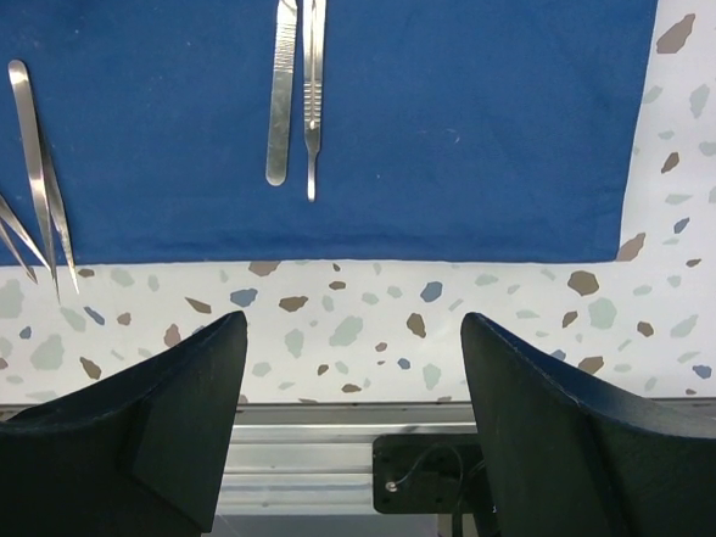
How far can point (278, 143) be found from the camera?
0.263m

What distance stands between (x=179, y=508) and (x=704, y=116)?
1.028ft

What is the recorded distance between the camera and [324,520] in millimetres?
380

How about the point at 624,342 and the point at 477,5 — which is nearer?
the point at 477,5

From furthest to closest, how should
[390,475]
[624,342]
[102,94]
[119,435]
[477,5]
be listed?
1. [390,475]
2. [624,342]
3. [102,94]
4. [477,5]
5. [119,435]

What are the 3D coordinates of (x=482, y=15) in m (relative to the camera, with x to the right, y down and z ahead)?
(0.061, -0.125, 0.233)

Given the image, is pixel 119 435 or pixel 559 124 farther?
pixel 559 124

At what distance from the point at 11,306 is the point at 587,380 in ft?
1.160

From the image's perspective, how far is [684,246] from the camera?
0.293 metres

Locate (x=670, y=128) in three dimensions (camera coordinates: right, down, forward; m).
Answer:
(0.176, -0.079, 0.266)

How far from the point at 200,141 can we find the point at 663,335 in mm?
317

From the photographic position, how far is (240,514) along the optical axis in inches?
14.92

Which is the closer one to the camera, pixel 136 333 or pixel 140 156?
pixel 140 156

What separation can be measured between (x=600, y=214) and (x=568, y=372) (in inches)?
7.40

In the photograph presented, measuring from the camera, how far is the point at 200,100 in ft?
0.836

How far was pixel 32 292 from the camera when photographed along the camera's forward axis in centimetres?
31.0

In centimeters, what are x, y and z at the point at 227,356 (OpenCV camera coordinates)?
(-3.5, 2.3, 12.7)

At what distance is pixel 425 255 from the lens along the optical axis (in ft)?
0.903

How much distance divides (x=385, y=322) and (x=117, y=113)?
0.199 meters

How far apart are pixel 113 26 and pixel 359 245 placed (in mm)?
171

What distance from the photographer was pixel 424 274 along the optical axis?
0.303 metres

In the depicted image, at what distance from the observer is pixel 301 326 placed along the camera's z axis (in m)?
0.318

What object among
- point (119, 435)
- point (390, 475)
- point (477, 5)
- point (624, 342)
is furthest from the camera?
point (390, 475)
